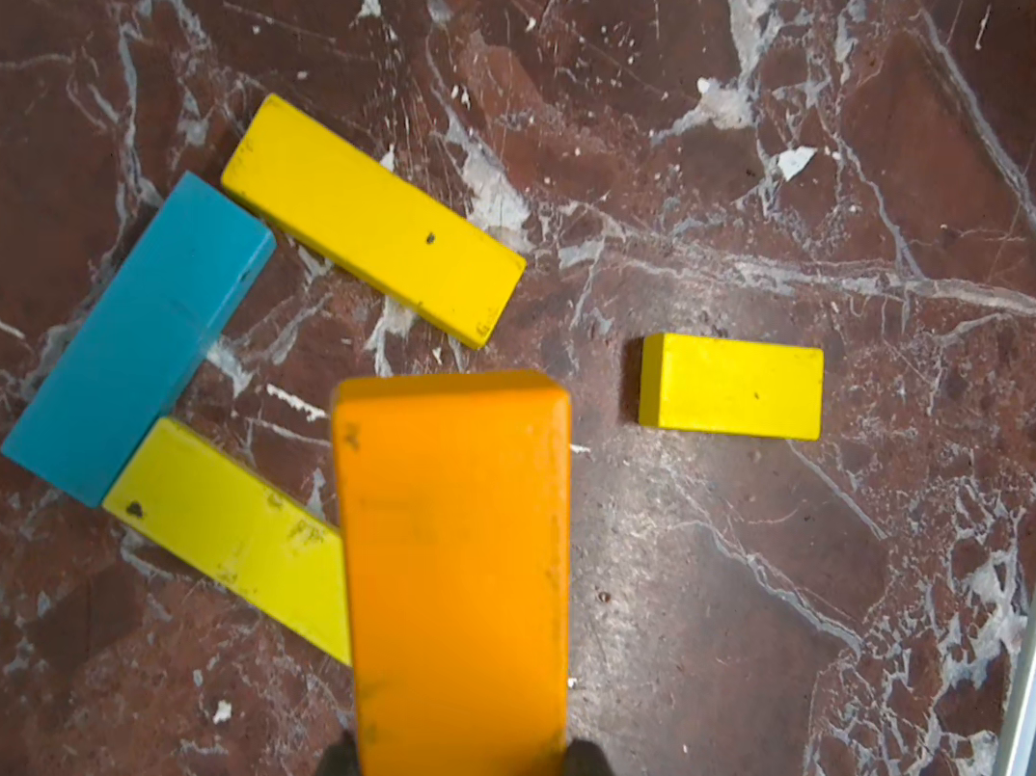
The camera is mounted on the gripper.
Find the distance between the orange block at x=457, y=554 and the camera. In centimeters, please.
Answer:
Looks like 8 cm.
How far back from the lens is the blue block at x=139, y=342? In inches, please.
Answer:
7 in or so.
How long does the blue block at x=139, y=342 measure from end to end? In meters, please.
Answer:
Roughly 0.09 m.
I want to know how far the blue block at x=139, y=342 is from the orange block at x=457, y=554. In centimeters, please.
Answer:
Roughly 14 cm.
